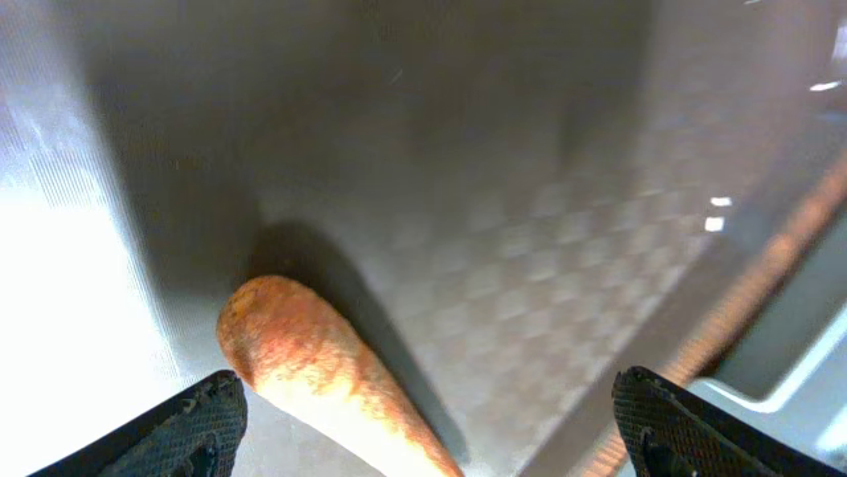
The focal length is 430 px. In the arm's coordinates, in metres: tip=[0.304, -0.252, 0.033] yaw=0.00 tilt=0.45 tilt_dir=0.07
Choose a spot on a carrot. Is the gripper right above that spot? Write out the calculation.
Carrot: pixel (298, 355)
Spot straight below the gripper: (362, 296)
Gap right in the picture ≈ -0.023 m
Gap up in the picture ≈ 0.001 m
Picture right, in the arm's axes = (cos(yaw), sin(yaw)) = (cos(0.00), sin(0.00)) = (1.000, 0.000)
Picture up, in the arm's axes = (-sin(yaw), cos(yaw)) = (0.000, 1.000)
Move = gap right × picture right + gap up × picture up = -0.023 × (1.000, 0.000) + 0.001 × (0.000, 1.000) = (-0.023, 0.001) m
New position = tip + move = (0.304, -0.252) + (-0.023, 0.001) = (0.281, -0.251) m
Distance to move = √((-0.023)² + 0.001²) = 0.023 m
Lined up (within 0.02 m)? 0.023 ≥ 0.02, so no
